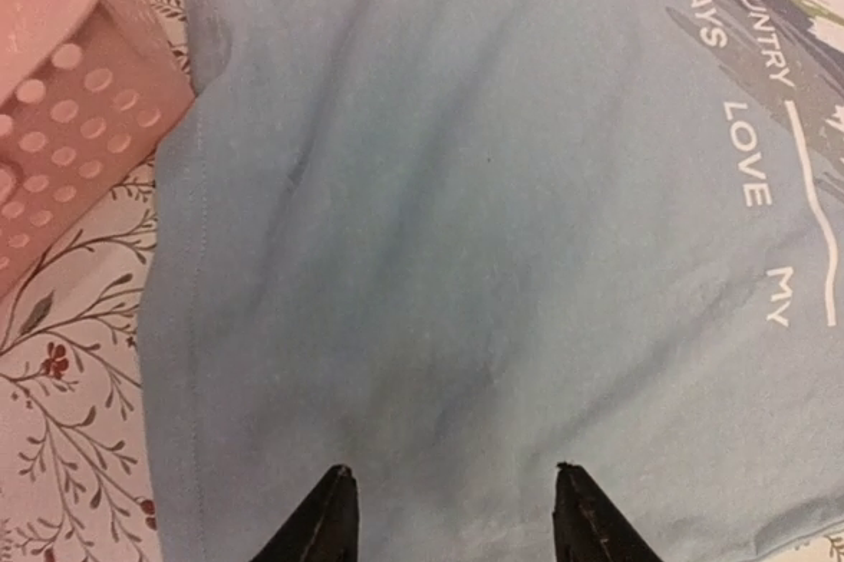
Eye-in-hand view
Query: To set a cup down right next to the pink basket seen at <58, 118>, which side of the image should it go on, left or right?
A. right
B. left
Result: B.
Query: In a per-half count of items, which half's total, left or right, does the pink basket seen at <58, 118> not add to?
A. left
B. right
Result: B.
